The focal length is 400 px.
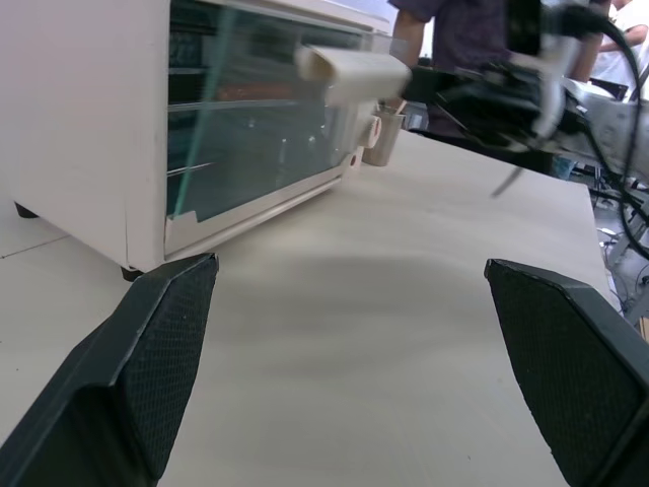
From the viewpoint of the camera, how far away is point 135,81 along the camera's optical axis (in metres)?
0.180

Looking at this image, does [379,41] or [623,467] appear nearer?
[623,467]

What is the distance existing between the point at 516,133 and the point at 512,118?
0.012 metres

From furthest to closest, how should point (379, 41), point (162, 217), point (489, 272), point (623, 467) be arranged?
point (379, 41), point (162, 217), point (489, 272), point (623, 467)

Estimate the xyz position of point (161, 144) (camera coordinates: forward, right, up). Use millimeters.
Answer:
(192, -79, 49)

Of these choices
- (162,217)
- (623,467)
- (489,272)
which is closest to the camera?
(623,467)

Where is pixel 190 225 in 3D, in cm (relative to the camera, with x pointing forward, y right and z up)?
(24.8, -8.4, 1.2)

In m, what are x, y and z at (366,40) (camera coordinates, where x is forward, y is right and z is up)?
(0.356, 0.038, 0.185)

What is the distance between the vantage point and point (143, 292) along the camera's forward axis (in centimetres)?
7.2

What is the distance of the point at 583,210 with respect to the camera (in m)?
0.589

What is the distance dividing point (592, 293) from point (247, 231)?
12.52 inches

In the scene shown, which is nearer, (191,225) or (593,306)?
(593,306)

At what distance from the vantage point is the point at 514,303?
0.089 metres

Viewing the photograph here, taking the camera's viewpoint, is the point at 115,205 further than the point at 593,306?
Yes

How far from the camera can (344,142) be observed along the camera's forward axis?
41.8 cm

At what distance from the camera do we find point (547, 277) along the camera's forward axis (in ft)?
0.266

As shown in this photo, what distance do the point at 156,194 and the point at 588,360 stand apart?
0.646 feet

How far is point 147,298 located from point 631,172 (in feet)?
1.113

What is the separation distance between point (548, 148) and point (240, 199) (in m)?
0.241

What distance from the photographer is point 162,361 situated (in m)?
0.069

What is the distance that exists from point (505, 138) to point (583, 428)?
264mm

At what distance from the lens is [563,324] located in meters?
0.072

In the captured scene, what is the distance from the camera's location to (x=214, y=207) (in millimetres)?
266
